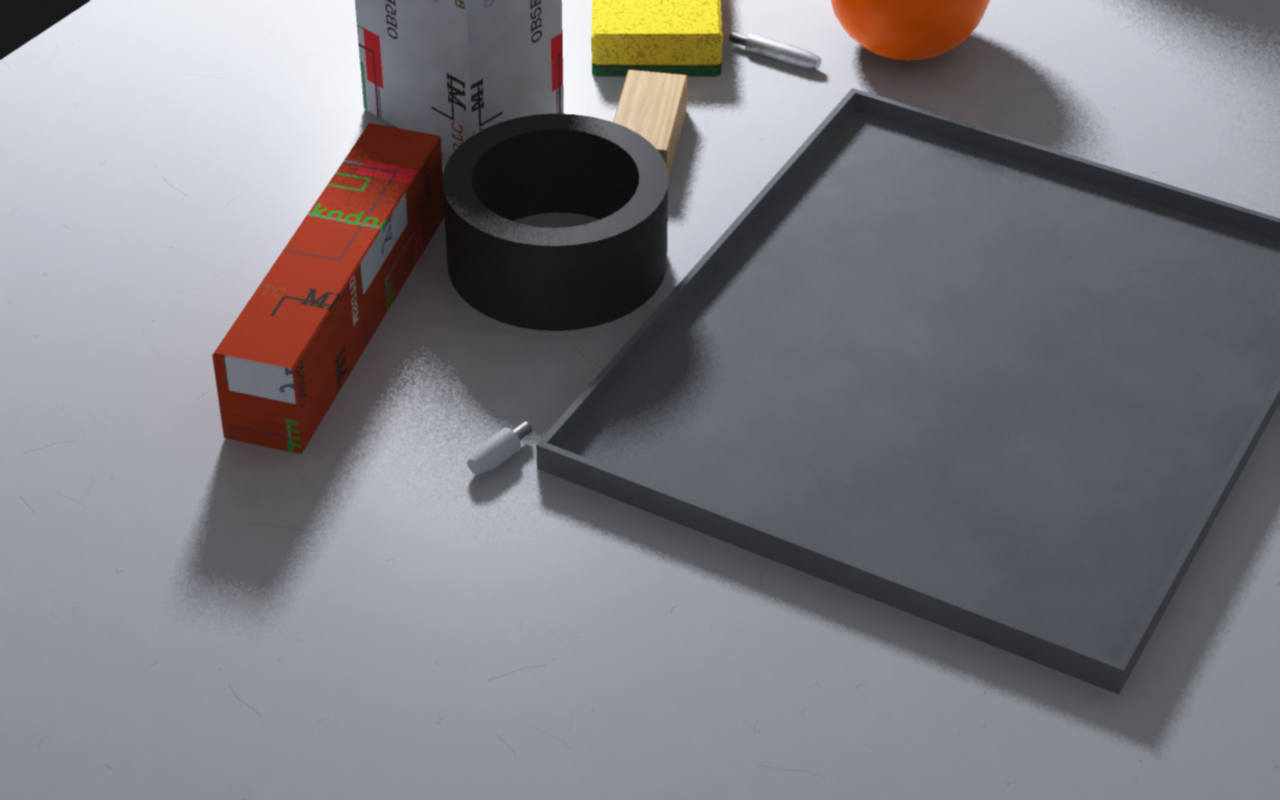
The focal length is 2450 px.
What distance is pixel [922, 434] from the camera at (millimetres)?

1045 mm.

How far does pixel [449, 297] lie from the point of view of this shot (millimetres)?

1119 mm.

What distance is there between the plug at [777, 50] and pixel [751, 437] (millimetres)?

294 mm.

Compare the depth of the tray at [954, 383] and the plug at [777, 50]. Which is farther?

The plug.

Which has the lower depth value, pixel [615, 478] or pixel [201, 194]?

Pixel [615, 478].

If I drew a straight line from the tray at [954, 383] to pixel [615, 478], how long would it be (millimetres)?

164 mm.

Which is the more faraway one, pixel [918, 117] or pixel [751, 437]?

Pixel [918, 117].

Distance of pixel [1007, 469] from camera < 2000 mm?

Yes.

